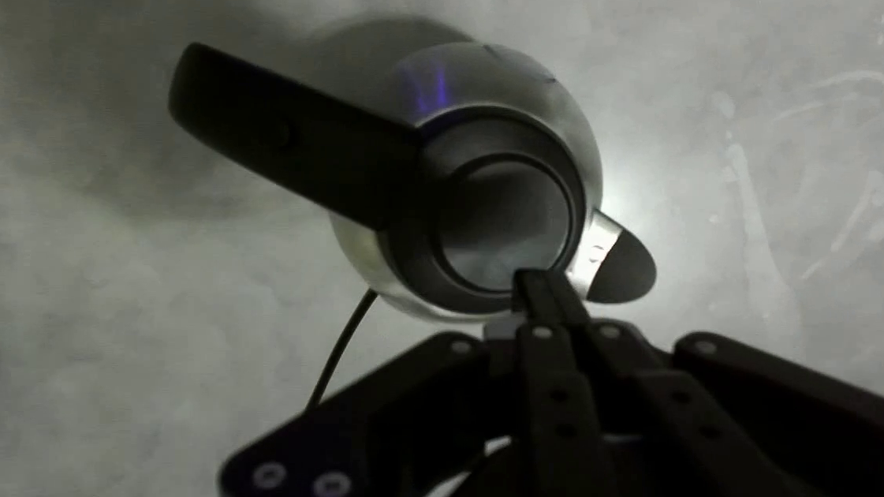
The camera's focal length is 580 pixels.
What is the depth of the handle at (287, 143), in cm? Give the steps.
Physical size ≈ 3.6 cm
Endpoints: (273, 181), (310, 88)
Size in pixels = sqrt((310 - 273)^2 + (181 - 88)^2) = 100 px
Depth = focal length * physical size / size in pixels = 580 * 3.6 / 100 = 20.9 cm
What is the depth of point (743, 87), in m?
0.424
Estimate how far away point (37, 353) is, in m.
0.474
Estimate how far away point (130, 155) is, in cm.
43.7
